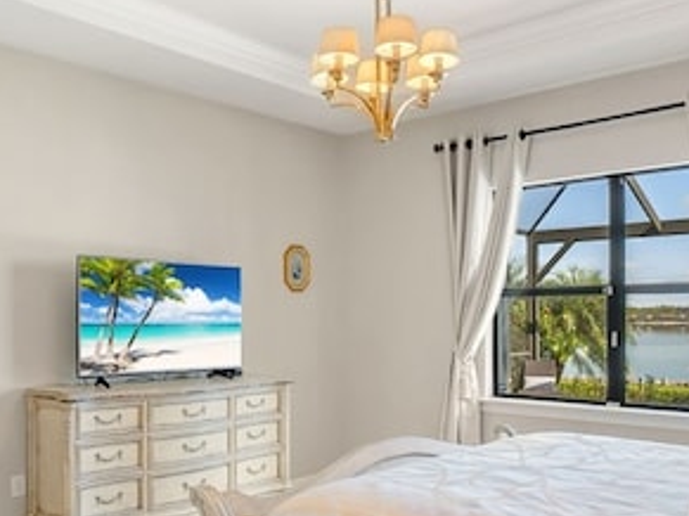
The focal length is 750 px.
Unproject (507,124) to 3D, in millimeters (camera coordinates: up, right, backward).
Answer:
(885, 1104, -5124)

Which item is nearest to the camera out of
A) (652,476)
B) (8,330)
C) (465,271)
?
(652,476)

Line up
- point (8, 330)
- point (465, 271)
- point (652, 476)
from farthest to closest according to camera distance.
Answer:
1. point (465, 271)
2. point (8, 330)
3. point (652, 476)

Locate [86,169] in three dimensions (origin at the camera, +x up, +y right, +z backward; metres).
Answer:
(0.51, -1.52, -4.52)

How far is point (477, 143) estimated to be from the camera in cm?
516

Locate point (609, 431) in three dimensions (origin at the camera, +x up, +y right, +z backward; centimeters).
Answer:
(-108, 164, -453)

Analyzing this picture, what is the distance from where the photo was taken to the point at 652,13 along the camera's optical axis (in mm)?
3976

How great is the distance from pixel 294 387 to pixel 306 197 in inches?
57.2

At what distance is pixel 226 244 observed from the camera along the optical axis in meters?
5.24

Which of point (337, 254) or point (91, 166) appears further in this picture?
point (337, 254)

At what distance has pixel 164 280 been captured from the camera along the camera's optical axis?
14.9 feet

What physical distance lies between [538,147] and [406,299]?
4.73 ft

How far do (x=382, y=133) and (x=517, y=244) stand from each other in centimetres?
230

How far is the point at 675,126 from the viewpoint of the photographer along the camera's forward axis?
4390 millimetres

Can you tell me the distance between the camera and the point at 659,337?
4.52 meters

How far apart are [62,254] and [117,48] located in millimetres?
1196

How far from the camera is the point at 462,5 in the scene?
416 cm

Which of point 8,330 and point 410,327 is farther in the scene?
point 410,327

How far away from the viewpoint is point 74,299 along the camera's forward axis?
173 inches

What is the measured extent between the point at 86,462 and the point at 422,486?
2.27m

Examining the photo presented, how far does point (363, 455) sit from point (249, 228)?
299 cm

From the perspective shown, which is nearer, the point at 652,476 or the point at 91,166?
the point at 652,476

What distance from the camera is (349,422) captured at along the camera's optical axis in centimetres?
590
